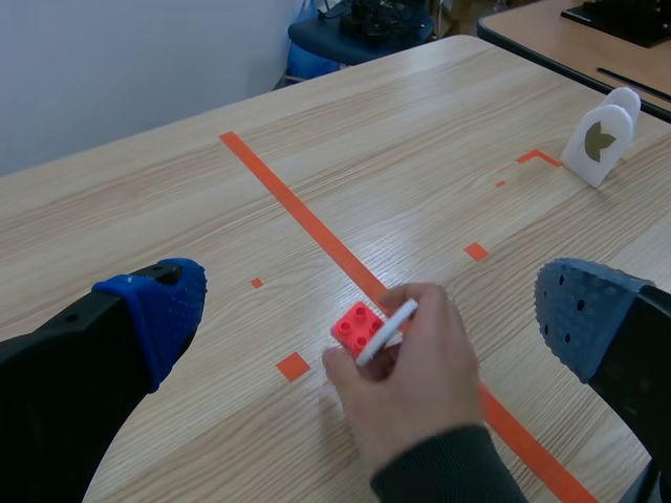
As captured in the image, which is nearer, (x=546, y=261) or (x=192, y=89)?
(x=546, y=261)

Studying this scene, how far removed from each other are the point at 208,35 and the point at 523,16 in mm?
907

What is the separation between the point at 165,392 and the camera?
30.7 centimetres

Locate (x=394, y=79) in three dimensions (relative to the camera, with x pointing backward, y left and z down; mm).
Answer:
(-640, -87, -282)

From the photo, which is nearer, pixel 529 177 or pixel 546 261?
pixel 546 261

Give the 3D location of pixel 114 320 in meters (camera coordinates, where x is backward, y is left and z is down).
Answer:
(-0.083, 0.045, 0.012)

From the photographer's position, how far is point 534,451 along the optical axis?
0.948ft

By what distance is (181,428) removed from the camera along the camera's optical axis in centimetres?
29.1

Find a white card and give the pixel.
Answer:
[385,329]

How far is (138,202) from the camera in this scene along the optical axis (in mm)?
441

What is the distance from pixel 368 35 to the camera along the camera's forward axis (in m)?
1.404

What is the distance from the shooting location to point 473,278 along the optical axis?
1.276 feet

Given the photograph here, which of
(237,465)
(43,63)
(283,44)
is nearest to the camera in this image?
(237,465)

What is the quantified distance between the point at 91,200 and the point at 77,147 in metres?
0.589

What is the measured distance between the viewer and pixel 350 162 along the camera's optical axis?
498 mm

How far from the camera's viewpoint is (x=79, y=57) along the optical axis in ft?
2.795

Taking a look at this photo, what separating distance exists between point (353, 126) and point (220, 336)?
13.47 inches

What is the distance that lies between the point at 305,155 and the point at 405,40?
120.2 centimetres

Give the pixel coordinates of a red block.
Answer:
(354, 327)
